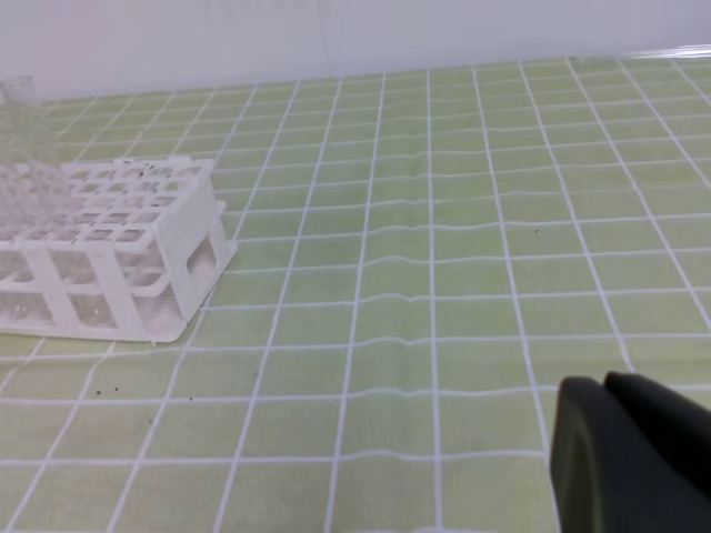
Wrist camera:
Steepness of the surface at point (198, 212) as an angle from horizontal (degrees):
90
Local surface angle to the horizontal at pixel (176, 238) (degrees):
89
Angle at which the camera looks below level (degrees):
33
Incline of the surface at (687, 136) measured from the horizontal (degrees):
0
